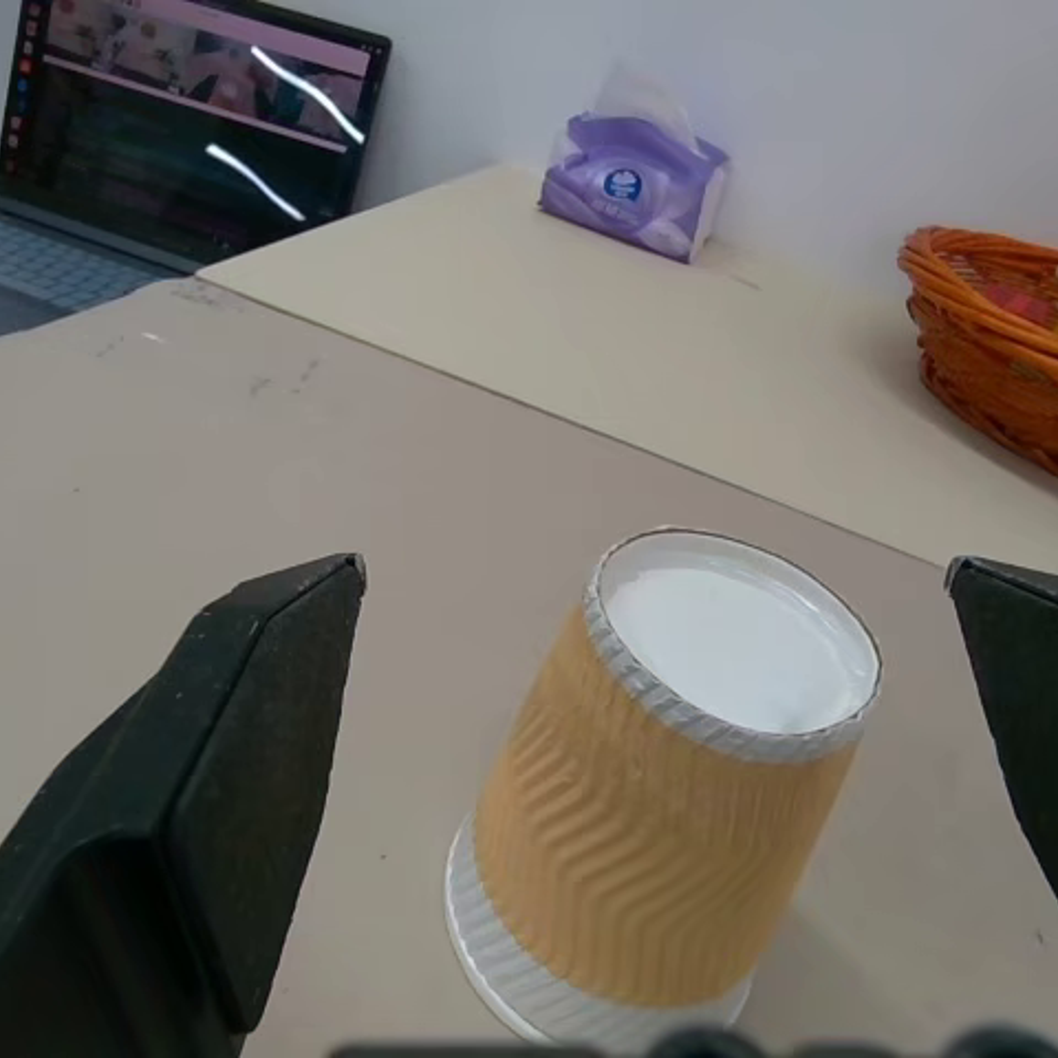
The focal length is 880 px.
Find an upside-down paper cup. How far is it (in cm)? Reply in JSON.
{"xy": [671, 825], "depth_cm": 15.1}
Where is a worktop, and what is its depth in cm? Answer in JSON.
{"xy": [142, 508], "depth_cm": 25.4}
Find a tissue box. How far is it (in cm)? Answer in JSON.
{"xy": [638, 179], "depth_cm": 62.5}
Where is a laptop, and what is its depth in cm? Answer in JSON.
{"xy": [142, 133], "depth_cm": 75.7}
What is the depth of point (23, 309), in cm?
65.5
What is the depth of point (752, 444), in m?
0.413
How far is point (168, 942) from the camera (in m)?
0.063
